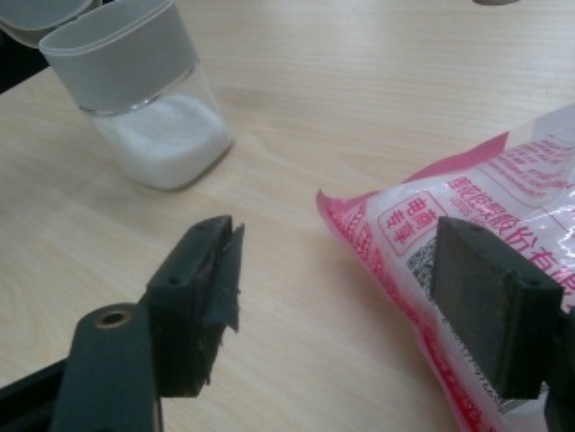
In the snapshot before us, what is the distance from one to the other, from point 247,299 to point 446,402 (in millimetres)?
101

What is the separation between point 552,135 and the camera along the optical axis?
165mm

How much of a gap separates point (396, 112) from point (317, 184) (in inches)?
3.35

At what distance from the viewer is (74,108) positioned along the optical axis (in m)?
0.43

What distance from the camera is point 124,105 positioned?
0.753 feet

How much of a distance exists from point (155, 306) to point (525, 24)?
0.37 metres

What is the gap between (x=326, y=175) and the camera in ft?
0.81

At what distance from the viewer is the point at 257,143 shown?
293 mm

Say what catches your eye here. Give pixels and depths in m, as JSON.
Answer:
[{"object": "bag", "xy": [538, 243], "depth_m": 0.115}]

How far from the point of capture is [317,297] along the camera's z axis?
18.8 cm

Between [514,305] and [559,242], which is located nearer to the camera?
[514,305]

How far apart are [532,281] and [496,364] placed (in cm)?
1.7

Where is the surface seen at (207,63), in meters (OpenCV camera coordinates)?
(-0.086, -0.164, 0.424)

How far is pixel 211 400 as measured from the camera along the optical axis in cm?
16.8

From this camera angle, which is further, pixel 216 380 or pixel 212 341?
pixel 216 380

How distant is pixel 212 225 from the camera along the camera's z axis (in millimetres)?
94

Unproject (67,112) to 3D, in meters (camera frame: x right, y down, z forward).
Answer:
(-0.240, -0.113, 0.431)

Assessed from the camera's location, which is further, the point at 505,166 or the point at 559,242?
the point at 505,166
